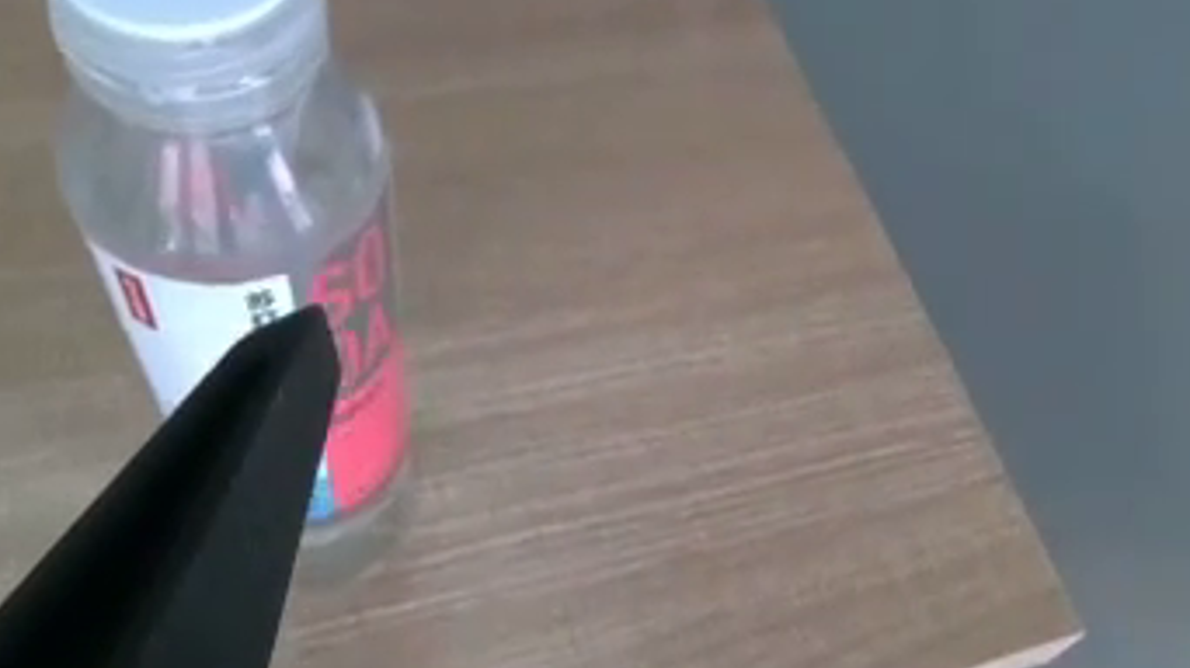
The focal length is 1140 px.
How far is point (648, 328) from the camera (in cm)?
39.2
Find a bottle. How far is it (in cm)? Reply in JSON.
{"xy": [220, 151], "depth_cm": 17.9}
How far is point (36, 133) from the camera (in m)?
0.383
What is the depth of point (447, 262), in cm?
39.0
